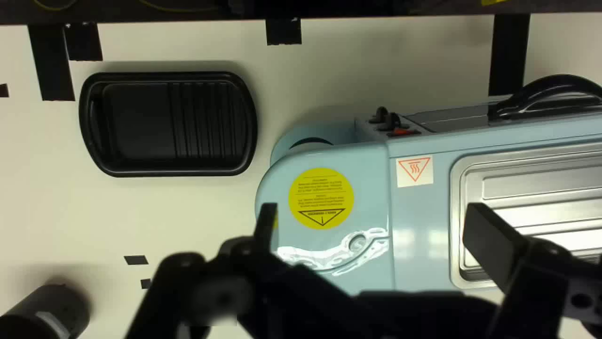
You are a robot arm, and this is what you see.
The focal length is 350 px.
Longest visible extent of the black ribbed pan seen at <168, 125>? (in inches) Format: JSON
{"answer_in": 10.4}
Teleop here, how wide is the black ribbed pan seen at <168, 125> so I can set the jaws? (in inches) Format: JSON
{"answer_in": 6.2}
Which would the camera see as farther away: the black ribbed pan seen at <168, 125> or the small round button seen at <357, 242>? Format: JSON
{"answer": "black ribbed pan"}
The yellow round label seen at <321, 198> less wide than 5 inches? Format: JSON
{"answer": true}
